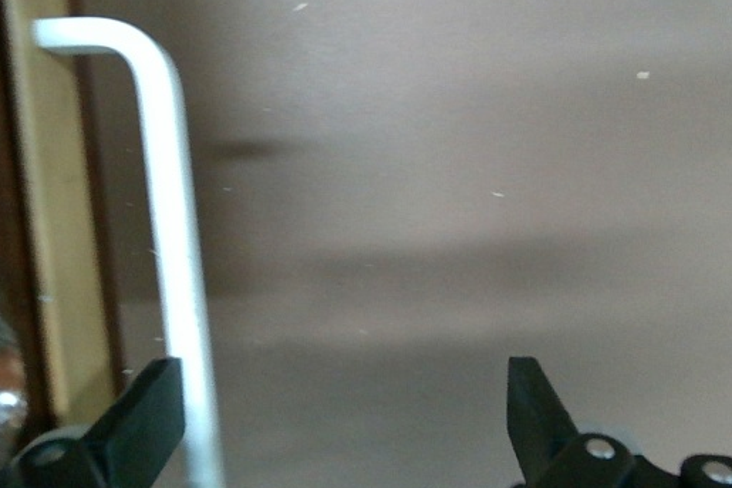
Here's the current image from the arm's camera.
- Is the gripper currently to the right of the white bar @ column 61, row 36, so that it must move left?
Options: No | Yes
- Yes
